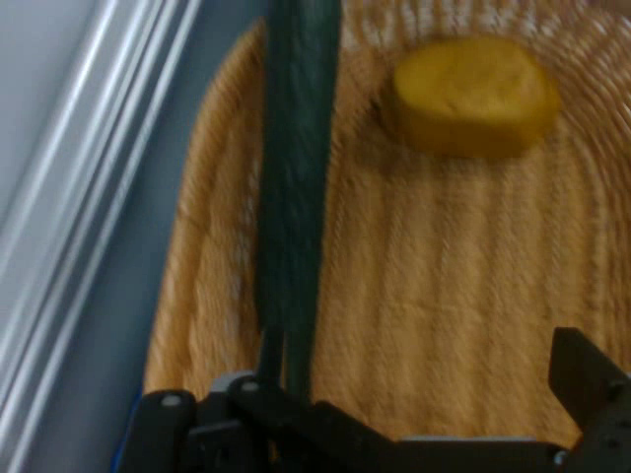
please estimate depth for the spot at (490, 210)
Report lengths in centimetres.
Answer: Looks like 32.7 cm.
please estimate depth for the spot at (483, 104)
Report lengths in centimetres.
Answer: Roughly 29.9 cm from the viewpoint.
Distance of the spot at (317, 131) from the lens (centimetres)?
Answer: It's roughly 29.6 cm from the lens.
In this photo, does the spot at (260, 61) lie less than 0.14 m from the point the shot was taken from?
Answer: no
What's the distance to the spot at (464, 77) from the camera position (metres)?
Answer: The spot at (464, 77) sits about 0.304 m away.
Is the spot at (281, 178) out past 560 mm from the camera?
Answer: no
